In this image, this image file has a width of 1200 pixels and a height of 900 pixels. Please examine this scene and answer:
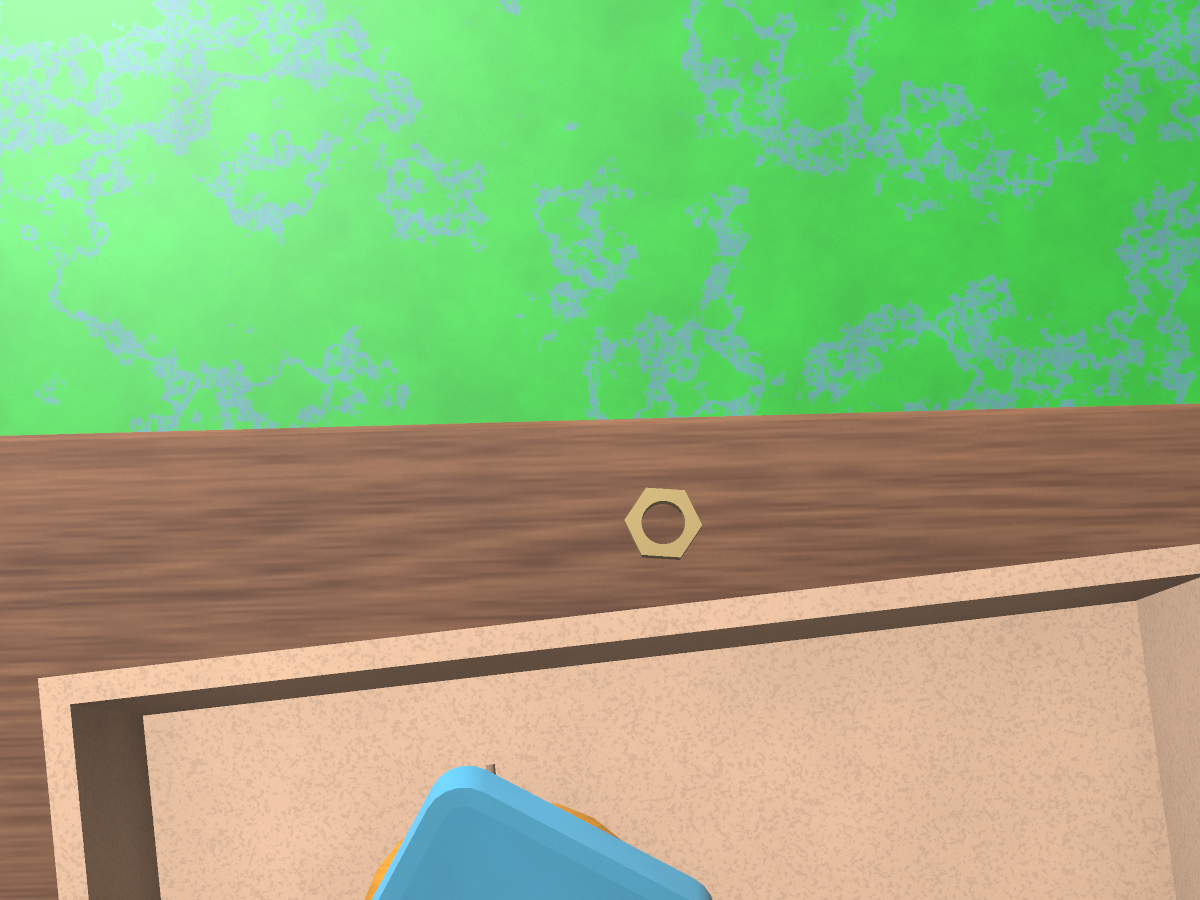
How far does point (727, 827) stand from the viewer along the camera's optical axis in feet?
2.851

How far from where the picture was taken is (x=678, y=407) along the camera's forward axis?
5.211ft

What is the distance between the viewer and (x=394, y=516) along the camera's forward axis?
2.895ft

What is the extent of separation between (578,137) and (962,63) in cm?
20.5

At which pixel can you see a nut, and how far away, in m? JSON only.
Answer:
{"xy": [670, 499], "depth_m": 0.872}

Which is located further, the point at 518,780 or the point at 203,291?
the point at 203,291

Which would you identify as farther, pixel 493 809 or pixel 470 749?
pixel 470 749

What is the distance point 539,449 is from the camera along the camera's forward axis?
2.901 ft

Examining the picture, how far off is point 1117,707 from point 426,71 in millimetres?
820

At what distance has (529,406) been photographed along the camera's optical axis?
1.589 metres

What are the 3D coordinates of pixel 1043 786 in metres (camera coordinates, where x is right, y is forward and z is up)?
(0.126, 0.870, -0.096)

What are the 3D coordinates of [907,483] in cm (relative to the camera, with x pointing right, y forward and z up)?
(8.9, 88.3, -1.0)

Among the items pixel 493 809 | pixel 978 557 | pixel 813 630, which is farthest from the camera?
pixel 978 557

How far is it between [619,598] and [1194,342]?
2.556ft

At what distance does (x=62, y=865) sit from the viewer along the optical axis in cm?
75.3

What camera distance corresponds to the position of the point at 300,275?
159.7cm

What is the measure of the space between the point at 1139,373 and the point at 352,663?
2.962 feet

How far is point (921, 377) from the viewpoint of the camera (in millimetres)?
1589
